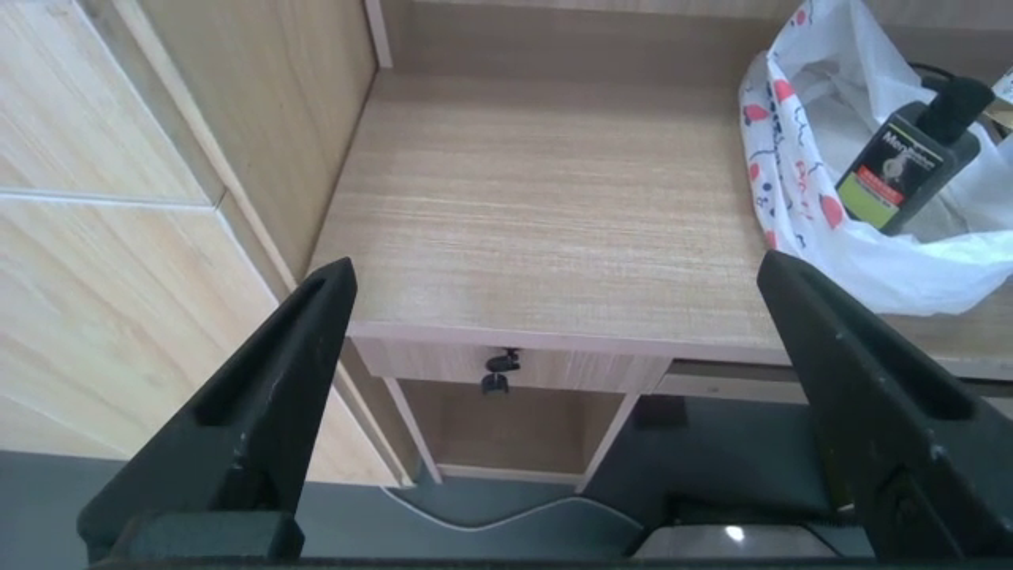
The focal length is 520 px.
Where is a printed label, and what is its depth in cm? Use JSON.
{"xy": [898, 163], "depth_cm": 41.1}
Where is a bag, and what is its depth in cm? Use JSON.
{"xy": [825, 87], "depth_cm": 54.3}
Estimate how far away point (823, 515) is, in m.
0.995
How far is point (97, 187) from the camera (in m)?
0.306
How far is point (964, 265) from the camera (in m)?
0.340
